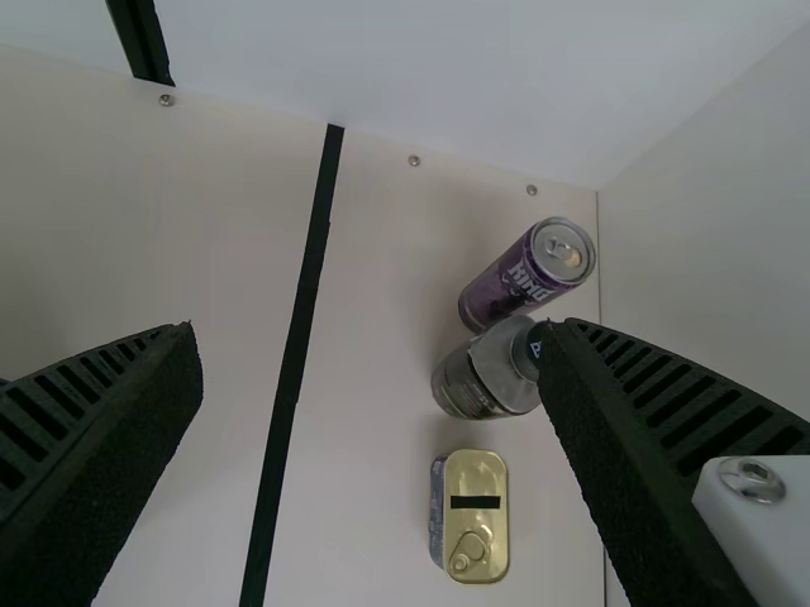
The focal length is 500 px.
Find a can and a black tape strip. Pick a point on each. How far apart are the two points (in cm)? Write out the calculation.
Can: at (552, 258), depth ≈ 36.3 cm
Black tape strip: at (136, 22), depth ≈ 42.8 cm
Offset across the image ≈ 40.3 cm
Depth offset = 42.8 − 36.3 = 6.5 cm
Total distance = √(offset across the image² + depth offset²) = √(40.3² + 6.5²) = 40.8 cm
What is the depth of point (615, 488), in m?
0.077
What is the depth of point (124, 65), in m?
0.477
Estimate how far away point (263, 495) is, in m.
0.405
